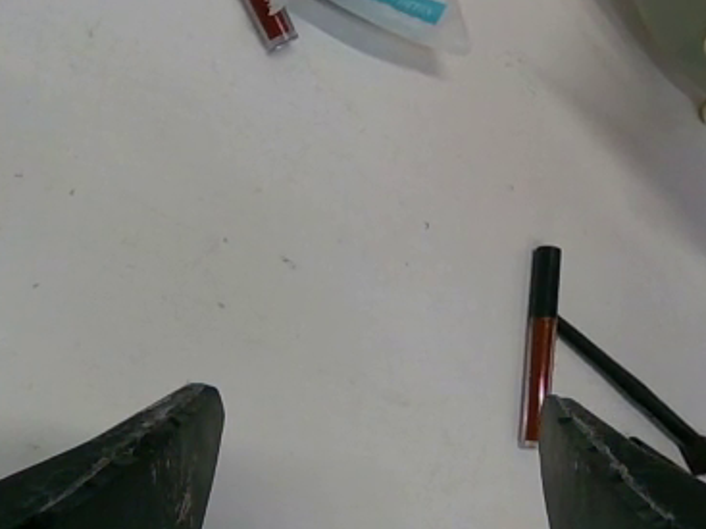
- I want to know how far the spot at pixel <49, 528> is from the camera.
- Roughly 8.2 cm.
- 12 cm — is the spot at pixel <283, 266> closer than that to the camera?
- No.
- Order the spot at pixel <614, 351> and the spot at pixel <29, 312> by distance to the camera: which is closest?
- The spot at pixel <29, 312>.
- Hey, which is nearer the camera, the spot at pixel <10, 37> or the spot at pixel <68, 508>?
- The spot at pixel <68, 508>.
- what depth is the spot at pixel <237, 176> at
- Roughly 29.6 cm.
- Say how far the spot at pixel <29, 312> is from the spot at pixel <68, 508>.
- Roughly 17.4 cm.
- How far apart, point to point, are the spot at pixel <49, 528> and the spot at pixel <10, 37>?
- Roughly 21.5 cm.
